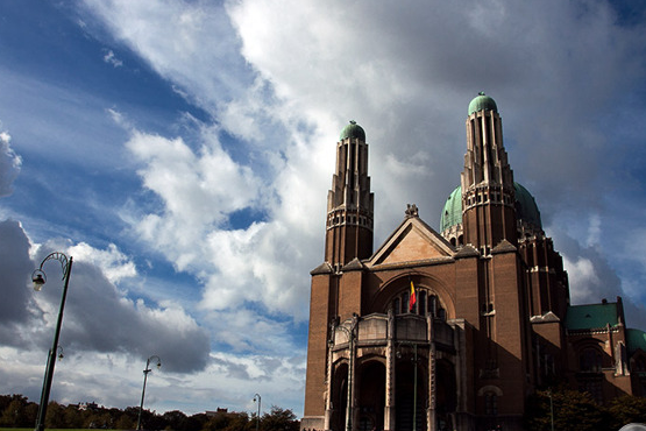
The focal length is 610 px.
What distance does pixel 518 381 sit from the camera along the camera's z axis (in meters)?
46.7

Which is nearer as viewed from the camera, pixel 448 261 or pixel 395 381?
pixel 395 381

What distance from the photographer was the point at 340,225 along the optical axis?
6106cm

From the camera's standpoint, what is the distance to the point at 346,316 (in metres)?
55.0

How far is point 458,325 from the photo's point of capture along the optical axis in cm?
4856

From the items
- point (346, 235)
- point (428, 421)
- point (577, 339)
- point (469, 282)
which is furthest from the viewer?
point (577, 339)

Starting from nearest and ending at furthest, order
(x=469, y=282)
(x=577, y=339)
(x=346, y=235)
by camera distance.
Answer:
(x=469, y=282) → (x=346, y=235) → (x=577, y=339)

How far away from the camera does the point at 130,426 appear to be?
76.0m

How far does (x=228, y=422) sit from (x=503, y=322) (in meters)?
39.9

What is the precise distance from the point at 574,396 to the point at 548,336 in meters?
20.8

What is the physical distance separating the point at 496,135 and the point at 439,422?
28.1m

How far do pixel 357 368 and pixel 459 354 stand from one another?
817 centimetres

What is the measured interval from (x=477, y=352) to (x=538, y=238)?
30.8 m

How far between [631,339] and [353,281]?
1576 inches

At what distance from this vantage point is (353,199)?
6230 cm

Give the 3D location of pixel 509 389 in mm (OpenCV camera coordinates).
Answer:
(14180, 13258, 46839)

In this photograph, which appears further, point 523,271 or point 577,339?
point 577,339

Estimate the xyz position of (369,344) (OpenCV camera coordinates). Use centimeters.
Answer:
(340, 938, 4471)

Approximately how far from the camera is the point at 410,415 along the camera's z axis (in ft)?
161

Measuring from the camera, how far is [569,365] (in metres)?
69.8

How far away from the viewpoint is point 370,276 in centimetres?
5689

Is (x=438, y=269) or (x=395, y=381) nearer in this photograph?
(x=395, y=381)

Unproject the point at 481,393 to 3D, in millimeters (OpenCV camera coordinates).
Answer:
(12288, 13787, 47718)
